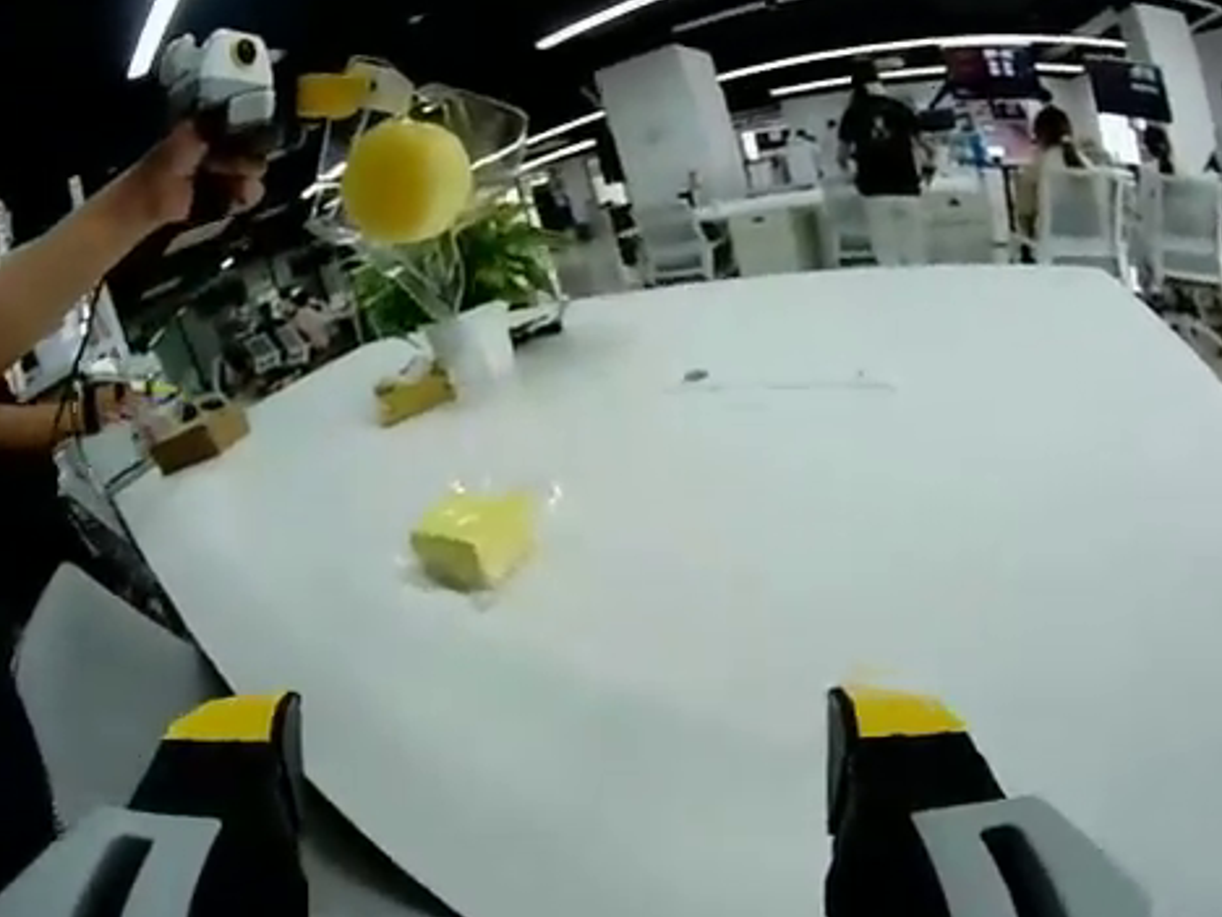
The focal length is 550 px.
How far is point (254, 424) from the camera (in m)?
1.384
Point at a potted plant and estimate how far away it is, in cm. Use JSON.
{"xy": [473, 296], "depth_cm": 90.0}
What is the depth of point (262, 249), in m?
4.986
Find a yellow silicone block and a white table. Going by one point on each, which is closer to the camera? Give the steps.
Yellow silicone block: pixel (476, 539), depth ≈ 39.7 cm
White table: pixel (975, 518), depth ≈ 29.4 cm
Comparison: 29.4 < 39.7
Closer to the camera: white table
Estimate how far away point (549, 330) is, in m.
1.134
